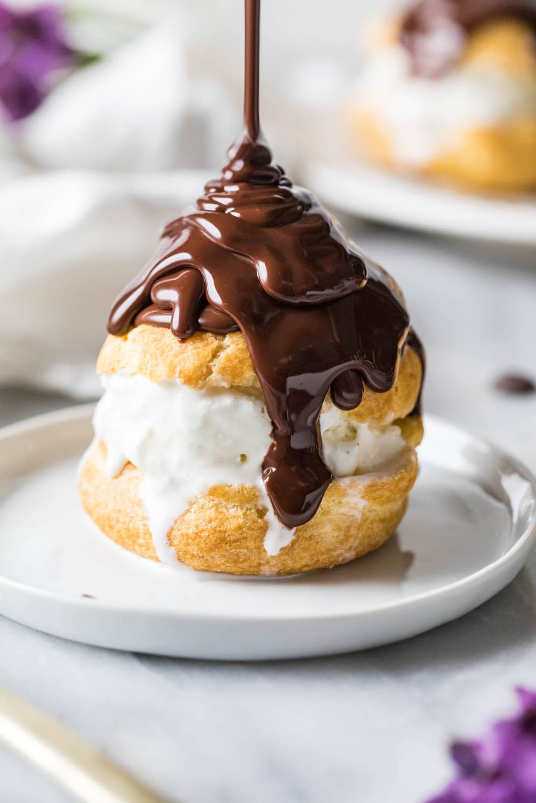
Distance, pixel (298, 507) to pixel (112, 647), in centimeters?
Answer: 4.8cm
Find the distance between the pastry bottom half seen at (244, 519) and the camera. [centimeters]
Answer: 32.6cm
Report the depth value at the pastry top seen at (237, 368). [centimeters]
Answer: 31.9cm
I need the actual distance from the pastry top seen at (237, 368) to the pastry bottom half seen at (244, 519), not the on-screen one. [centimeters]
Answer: 3.2cm
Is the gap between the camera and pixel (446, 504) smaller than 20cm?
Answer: no
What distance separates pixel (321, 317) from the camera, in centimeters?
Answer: 32.1cm
